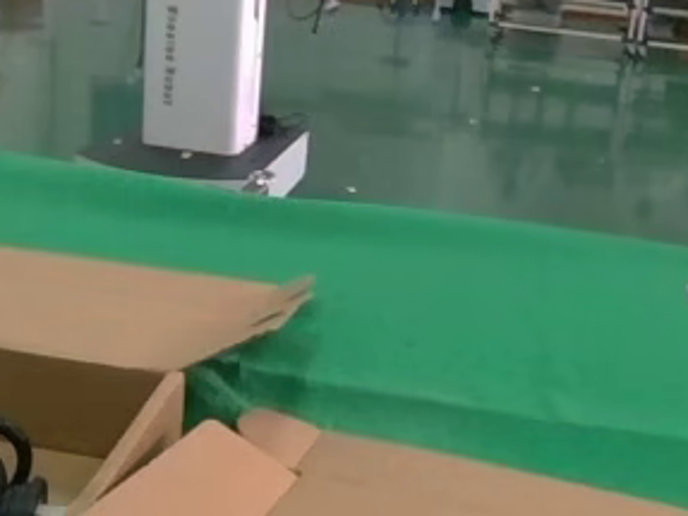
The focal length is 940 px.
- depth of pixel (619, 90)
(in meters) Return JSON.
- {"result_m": 4.810}
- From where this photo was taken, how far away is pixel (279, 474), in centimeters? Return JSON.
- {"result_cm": 45.3}
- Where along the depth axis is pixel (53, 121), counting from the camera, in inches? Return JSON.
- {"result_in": 145.5}
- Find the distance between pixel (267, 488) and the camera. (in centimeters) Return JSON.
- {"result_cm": 43.8}
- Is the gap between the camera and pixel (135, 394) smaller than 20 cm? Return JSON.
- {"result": false}
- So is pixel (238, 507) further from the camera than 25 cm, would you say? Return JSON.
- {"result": true}
